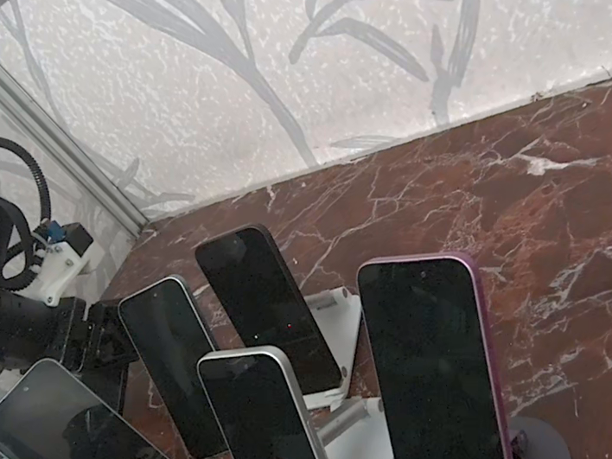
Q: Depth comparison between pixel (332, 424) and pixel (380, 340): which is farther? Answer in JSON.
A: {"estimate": "pixel (332, 424)"}
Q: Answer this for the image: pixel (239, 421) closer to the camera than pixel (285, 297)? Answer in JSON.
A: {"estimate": true}
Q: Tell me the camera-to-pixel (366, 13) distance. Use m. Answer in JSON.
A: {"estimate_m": 0.658}
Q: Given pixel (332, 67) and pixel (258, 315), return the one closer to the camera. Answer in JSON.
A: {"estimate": "pixel (258, 315)"}
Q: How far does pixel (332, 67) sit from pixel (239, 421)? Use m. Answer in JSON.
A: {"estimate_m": 0.467}
